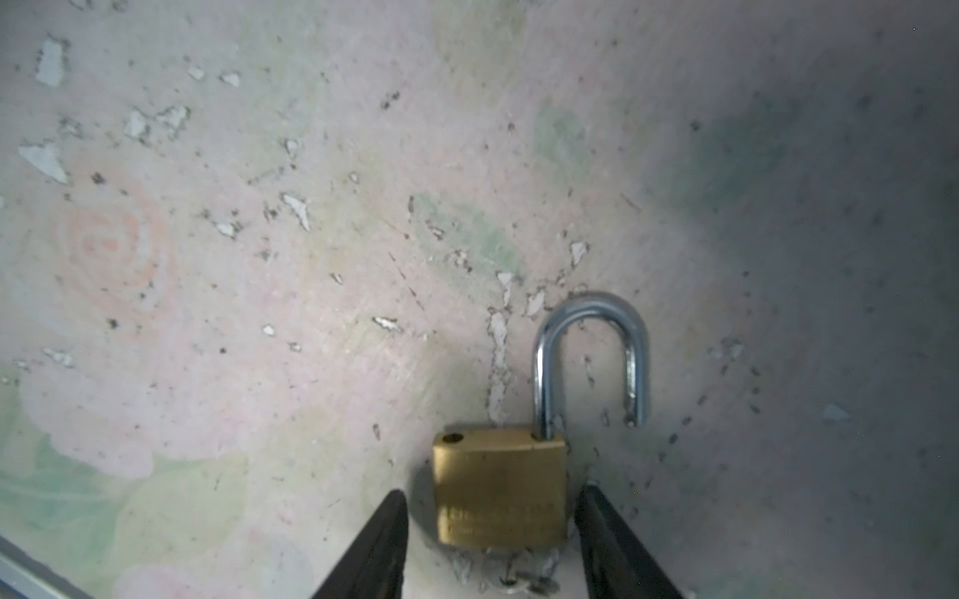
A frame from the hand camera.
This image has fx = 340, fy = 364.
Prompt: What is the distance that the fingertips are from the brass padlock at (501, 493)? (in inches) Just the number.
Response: 0.4

